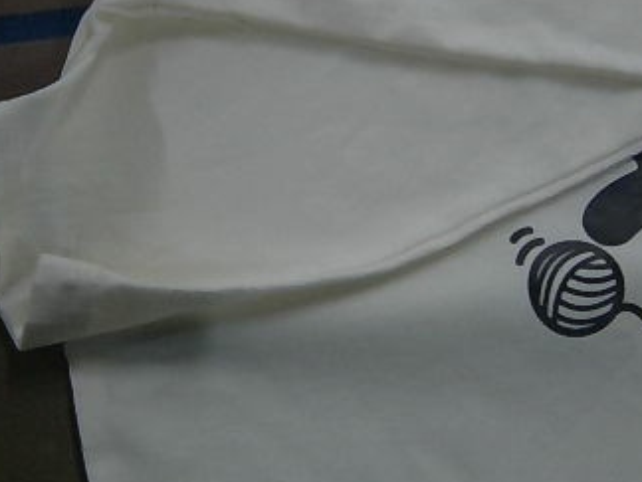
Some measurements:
[request] Which way, right or left, is the wrong direction to pan the camera to centre the yarn ball?
[reply] left
[request] To set a sponge in the opposite half of the image from the yarn ball, should the robot put it in the left or right half?
[reply] left
